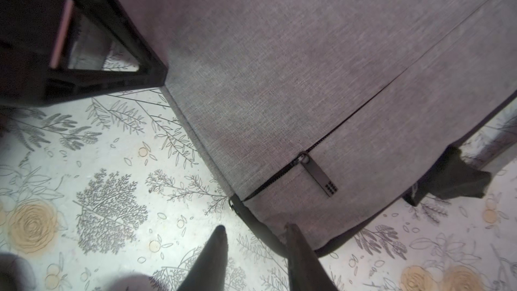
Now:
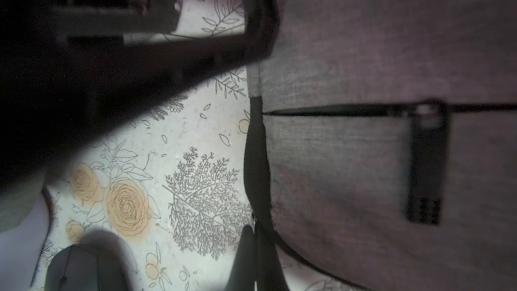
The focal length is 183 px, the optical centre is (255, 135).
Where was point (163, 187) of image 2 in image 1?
[73, 202]
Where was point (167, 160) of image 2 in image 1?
[79, 180]
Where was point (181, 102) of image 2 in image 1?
[96, 137]
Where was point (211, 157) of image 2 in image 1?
[117, 174]
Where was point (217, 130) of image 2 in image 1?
[123, 155]
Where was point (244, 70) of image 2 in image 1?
[144, 116]
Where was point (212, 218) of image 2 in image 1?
[115, 220]
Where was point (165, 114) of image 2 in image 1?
[81, 146]
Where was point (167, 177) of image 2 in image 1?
[77, 193]
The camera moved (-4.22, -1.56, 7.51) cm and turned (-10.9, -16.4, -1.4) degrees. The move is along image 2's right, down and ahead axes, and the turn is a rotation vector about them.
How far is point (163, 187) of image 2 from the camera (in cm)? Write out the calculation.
In image 1: (73, 202)
Lens distortion: small
With the camera's turn undone = (73, 202) rotated by (10.9, 16.4, 1.4) degrees = (160, 153)
Parallax in y = 153 - 187 = -34 px
Pixels from centre = 153 - 135 = 18 px
Depth = (focal length × move down - pixels from centre × move ahead) / parallax = (183 × (-1.56) - 18 × 7.51) / (-34) = (-285.48 - 135.18) / (-34) = -420.66 / (-34) = 12.4 cm
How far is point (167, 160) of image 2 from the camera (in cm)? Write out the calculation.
In image 1: (79, 180)
Lens distortion: small
With the camera's turn undone = (79, 180) rotated by (10.9, 16.4, 1.4) degrees = (162, 136)
Parallax in y = 136 - 160 = -24 px
Pixels from centre = 136 - 135 = 1 px
Depth = (focal length × move down - pixels from centre × move ahead) / parallax = (183 × (-1.56) - 1 × 7.51) / (-24) = (-285.48 - 7.51) / (-24) = -292.99 / (-24) = 12.2 cm
